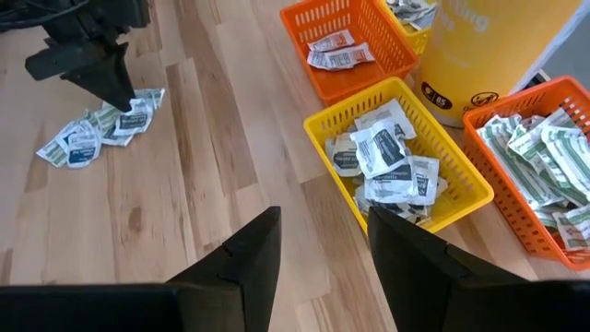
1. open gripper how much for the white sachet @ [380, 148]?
Close to 45mm.
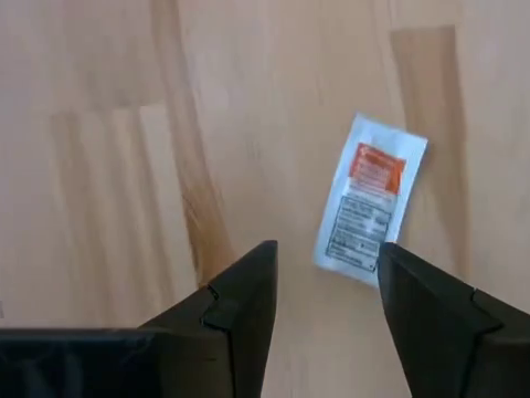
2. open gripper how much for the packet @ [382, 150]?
Close to 32mm.
